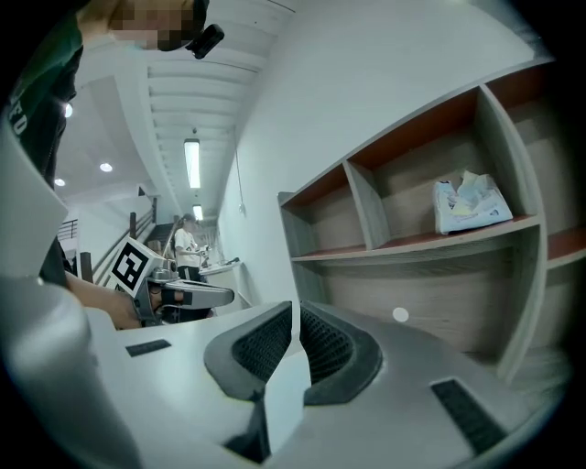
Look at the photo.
camera proximity the surface at <209, 142> vs the surface at <309, 147> = The surface at <309, 147>.
camera-to-surface at <229, 174> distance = 2.031 meters.
farther from viewpoint the surface at <408, 148> vs the surface at <327, 107> = The surface at <327, 107>.
camera range to the surface at <234, 213> = 1.880 meters.
distance from camera to the surface at <291, 156> = 0.670 meters.
the surface at <229, 174>–the surface at <309, 147> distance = 1.933 meters.
distance between the surface at <234, 213> and the surface at <408, 148> = 1.981 meters.
